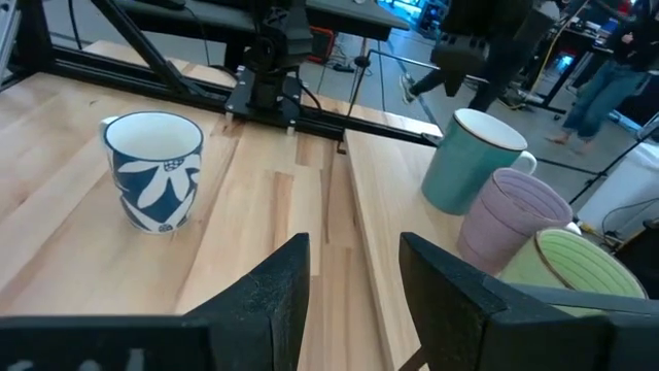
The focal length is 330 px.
Query: Check if point (x=594, y=223) is closer to camera than point (x=134, y=255). True or false?
Result: False.
Query: Does the camera see point (x=330, y=163) from a shorter distance than point (x=444, y=104)? True or false?
Result: True.
Query: Estimate depth: point (x=429, y=103). I need it in m.
Result: 3.39 m.
Query: Depth of point (x=564, y=59) from the viewer? I need it in m.
Result: 3.71 m.
Query: Q: distance between point (x=556, y=149) and point (x=429, y=103)? I need it in m.
Result: 1.33 m.
Query: I need the actual distance from point (x=444, y=104) to point (x=134, y=255), not the on-screen one. I need it in m.
Result: 3.57 m.
Query: Depth of point (x=556, y=149) from the viewer? I need it in m.
Result: 3.29 m.
